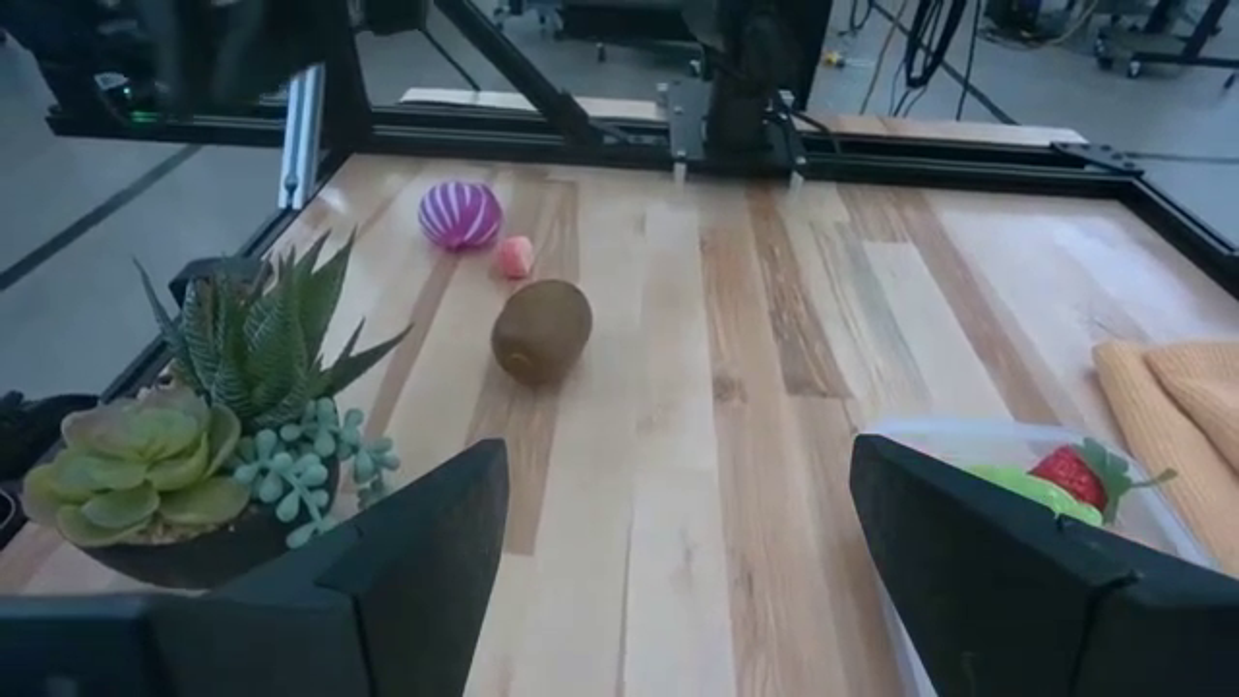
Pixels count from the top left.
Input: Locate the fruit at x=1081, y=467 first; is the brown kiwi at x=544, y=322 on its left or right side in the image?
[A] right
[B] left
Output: B
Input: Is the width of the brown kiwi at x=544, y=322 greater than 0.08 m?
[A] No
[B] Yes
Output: A
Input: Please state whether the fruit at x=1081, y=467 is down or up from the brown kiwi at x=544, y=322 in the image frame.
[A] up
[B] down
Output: B
